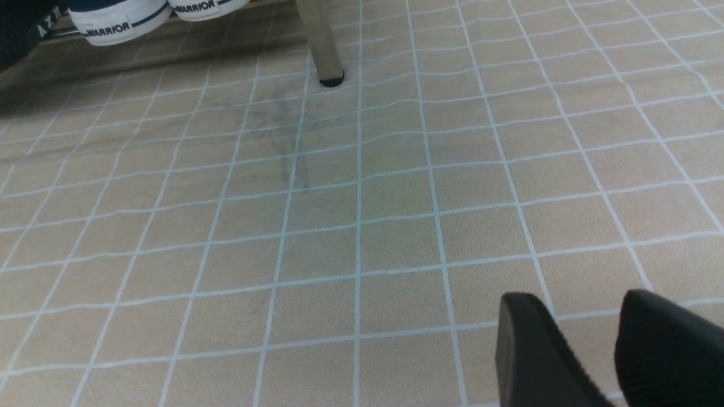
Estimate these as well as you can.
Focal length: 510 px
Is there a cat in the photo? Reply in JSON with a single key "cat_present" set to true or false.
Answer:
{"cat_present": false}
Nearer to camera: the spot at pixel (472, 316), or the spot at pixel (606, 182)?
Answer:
the spot at pixel (472, 316)
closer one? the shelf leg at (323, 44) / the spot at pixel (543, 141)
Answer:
the spot at pixel (543, 141)
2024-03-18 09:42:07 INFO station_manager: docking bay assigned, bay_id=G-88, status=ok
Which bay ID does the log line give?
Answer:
G-88
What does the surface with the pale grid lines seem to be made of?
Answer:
It seems to be made of tan tiles with light grout between them.
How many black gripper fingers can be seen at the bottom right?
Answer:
There are two black gripper fingers.
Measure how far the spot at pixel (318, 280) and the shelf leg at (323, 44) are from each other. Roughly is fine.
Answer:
21 cm
